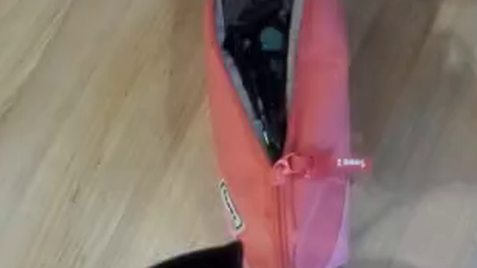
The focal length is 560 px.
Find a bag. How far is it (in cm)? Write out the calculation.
Pixel: (274, 17)
Opposite edges: (213, 130), (348, 111)
Span in the image = sqrt((348 - 213)**2 + (130 - 111)**2) = 136 px
Physical span ~ 9.2 cm
Depth = focal length * physical span / span in the image = 560 * 9.2 / 136 = 37.9 cm
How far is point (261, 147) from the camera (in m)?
0.34
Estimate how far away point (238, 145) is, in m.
0.35
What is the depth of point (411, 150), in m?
0.42
